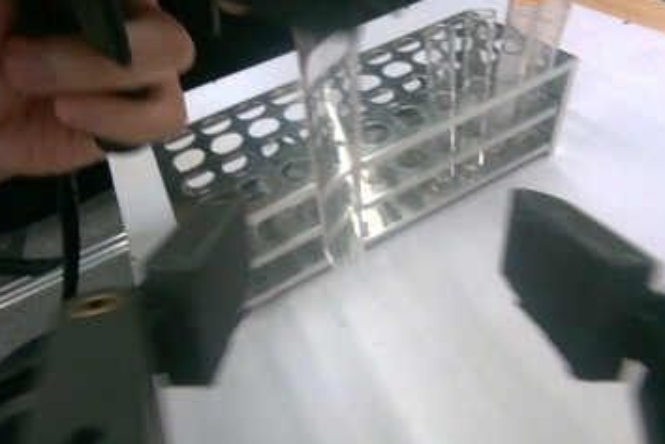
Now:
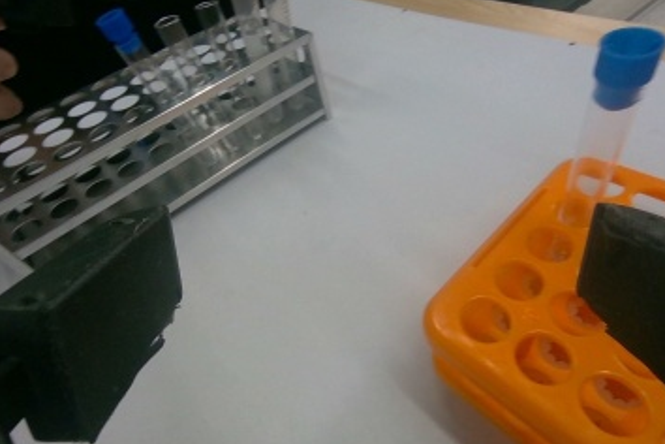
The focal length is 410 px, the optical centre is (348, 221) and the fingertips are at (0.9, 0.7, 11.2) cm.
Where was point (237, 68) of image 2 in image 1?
[490, 93]
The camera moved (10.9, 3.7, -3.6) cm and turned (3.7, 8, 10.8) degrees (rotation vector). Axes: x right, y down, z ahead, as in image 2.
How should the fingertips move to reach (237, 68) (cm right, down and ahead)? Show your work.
In image 1: (490, 93)
Lens distortion: small
Without the rotation = (490, 93) rotated by (-3.7, -8, -10.8) degrees = (404, 107)
Parallax in x = 404 - 237 = 167 px
Pixels from centre = 404 - 348 = 56 px
Depth = (focal length × move right - pixels from centre × move ahead) / parallax = (410 × 10.9 - 56 × (-3.6)) / 167 = (4469 - (-201.6)) / 167 = 4670.6 / 167 = 28.0 cm
Right of the camera = (x - centre x) × depth / focal length = (237 - 348) × 28.0 / 410 = -7.6 cm
Down from the camera = (y - centre y) × depth / focal length = (68 - 221) × 28.0 / 410 = -10.4 cm
Offset = (right, down, depth) - fingertips = (-7.6, -10.4, 28.0) - (0.9, 0.7, 11.2) = (-8.5, -11.1, 16.8) cm
If I closed now, would that point be between the fingertips? no
